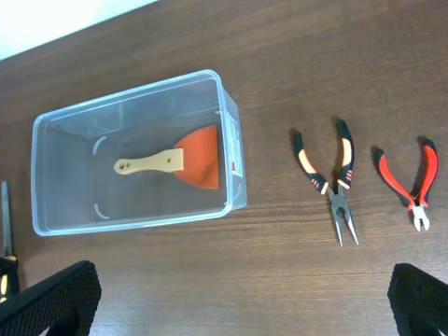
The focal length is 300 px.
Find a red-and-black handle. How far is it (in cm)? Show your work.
Location: (317, 180)
Edge pixels: (293, 137), (324, 192)
Size in the image = √((324 - 293)² + (192 - 137)²) = 63 px
Physical size ≈ 8.8 cm
Distance from the camera = focal length · physical size / size in the image = 300 · 8.8 / 63 = 41.9 cm
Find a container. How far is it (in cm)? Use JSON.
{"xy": [131, 124], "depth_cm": 52.1}
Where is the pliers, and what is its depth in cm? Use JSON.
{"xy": [341, 209], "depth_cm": 40.0}
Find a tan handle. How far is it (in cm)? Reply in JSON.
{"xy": [166, 161], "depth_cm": 47.5}
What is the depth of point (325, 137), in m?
0.423
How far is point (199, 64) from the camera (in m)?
0.503
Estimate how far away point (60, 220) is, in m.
0.470
